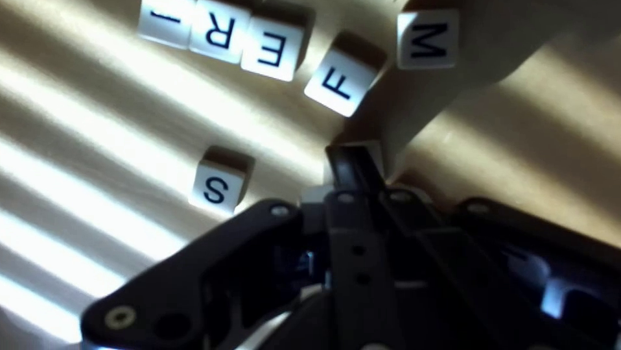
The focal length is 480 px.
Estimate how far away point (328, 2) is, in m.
0.157
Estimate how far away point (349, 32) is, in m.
0.159
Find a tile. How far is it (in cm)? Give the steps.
Position in the image: (428, 27)
Endpoints: (397, 39), (457, 39)
Size in the image = 457 - 397 = 60 px
Actual size: about 1.9 cm
Depth = focal length * actual size / size in the image = 480 * 1.9 / 60 = 15.2 cm
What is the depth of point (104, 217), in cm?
19.8
